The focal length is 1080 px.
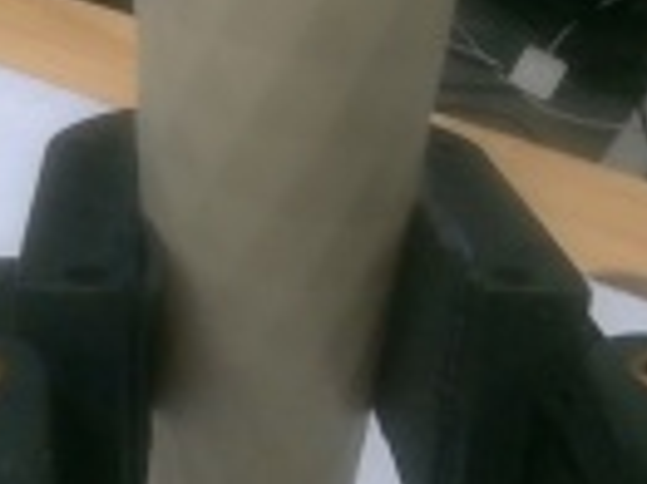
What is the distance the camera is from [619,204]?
441 millimetres

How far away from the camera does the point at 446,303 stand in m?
0.08

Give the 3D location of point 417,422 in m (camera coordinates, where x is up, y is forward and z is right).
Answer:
(-0.014, 0.088, 0.007)

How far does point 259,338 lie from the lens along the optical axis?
0.09 meters

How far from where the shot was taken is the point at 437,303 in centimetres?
8.3

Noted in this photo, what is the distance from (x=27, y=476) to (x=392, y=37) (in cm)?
3.7

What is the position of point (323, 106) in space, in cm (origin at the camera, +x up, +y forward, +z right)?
(0.9, 7.4, 0.0)

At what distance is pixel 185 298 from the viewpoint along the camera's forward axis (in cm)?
8.7

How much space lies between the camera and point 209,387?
9.2 cm

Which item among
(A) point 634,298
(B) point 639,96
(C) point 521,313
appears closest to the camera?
(C) point 521,313

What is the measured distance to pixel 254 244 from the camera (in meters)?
0.08

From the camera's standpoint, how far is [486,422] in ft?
0.27

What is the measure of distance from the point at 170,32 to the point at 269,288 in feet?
0.07

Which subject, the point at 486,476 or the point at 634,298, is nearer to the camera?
the point at 486,476

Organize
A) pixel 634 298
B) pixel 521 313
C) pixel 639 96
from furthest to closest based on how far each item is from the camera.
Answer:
pixel 639 96 → pixel 634 298 → pixel 521 313

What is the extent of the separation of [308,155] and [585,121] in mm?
1641

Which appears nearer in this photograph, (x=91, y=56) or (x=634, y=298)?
(x=634, y=298)

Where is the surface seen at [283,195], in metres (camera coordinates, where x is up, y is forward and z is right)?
(0.003, 0.078, -0.003)

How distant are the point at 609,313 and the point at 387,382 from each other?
27.9 centimetres

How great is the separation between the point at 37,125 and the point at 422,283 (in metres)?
0.36

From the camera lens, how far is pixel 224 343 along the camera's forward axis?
88mm

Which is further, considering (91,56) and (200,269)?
(91,56)

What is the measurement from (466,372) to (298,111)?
0.075ft
